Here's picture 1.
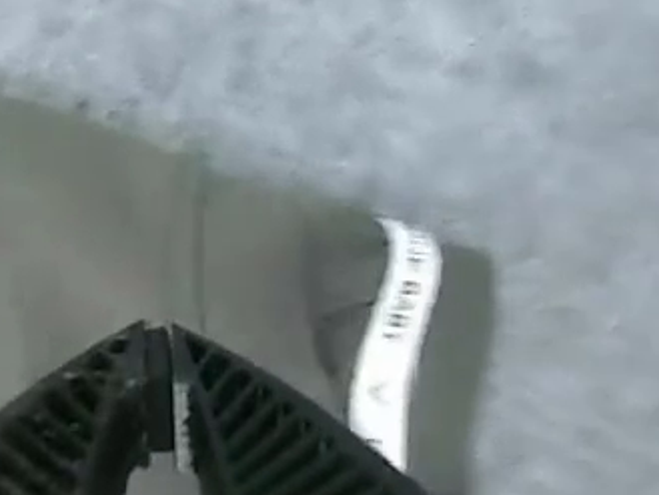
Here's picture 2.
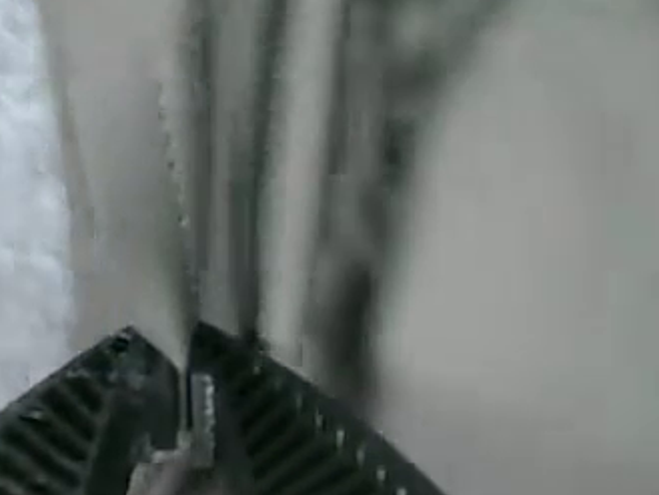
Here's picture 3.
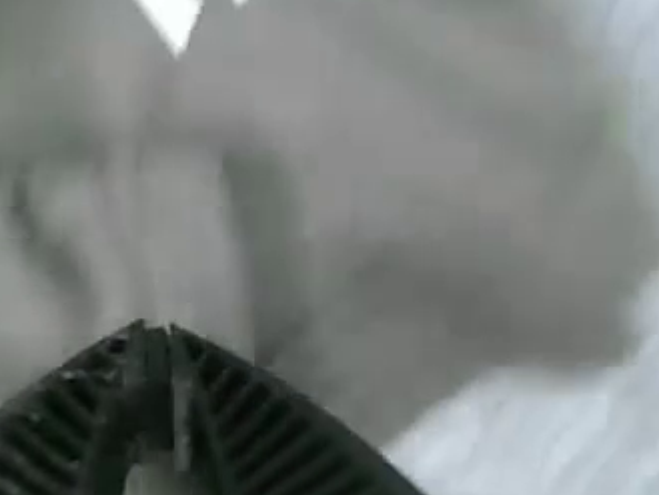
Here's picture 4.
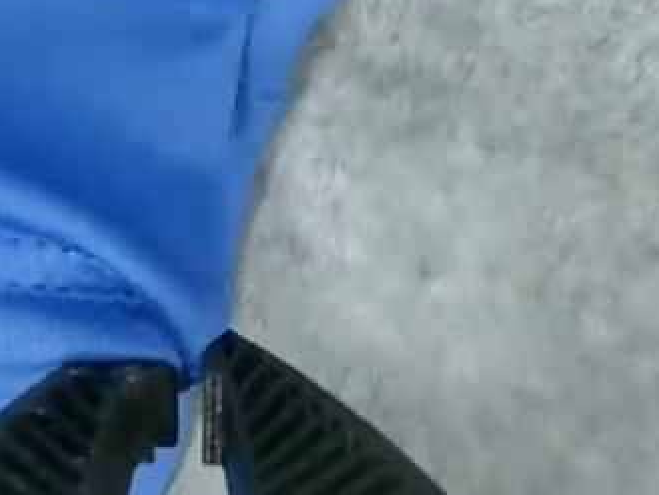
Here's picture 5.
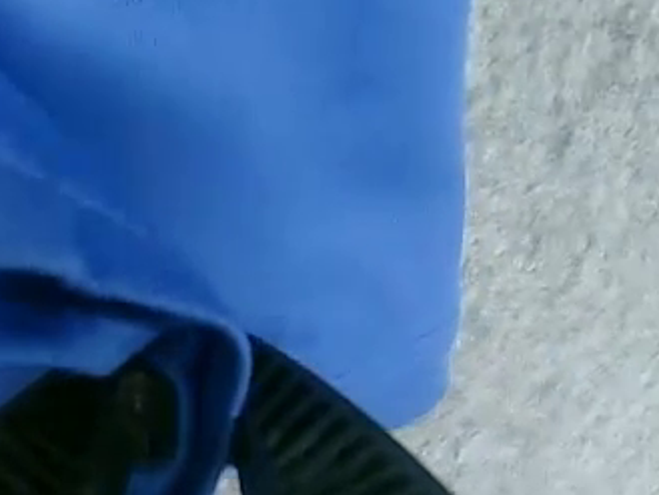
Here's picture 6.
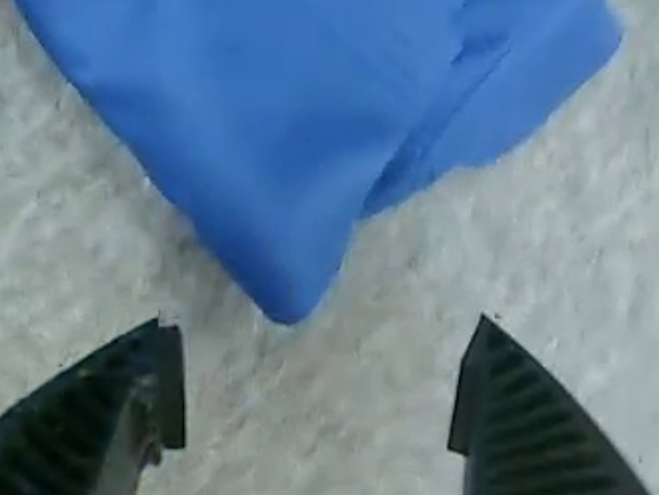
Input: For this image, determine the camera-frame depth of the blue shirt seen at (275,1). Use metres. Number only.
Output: 0.194
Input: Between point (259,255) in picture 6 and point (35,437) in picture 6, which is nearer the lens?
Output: point (35,437) in picture 6
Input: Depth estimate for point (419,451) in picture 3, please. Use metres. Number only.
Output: 0.204
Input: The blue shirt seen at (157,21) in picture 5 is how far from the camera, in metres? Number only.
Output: 0.134
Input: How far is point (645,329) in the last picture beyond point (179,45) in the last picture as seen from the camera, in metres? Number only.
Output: 0.151
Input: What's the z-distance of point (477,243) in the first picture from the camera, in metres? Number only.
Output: 0.196
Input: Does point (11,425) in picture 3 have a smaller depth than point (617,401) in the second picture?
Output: yes
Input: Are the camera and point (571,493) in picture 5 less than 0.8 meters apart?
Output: yes
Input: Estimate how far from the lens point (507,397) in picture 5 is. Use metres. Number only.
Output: 0.304
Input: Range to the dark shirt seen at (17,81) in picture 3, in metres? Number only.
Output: 0.159
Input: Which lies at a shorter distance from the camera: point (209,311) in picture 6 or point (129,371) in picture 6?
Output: point (129,371) in picture 6
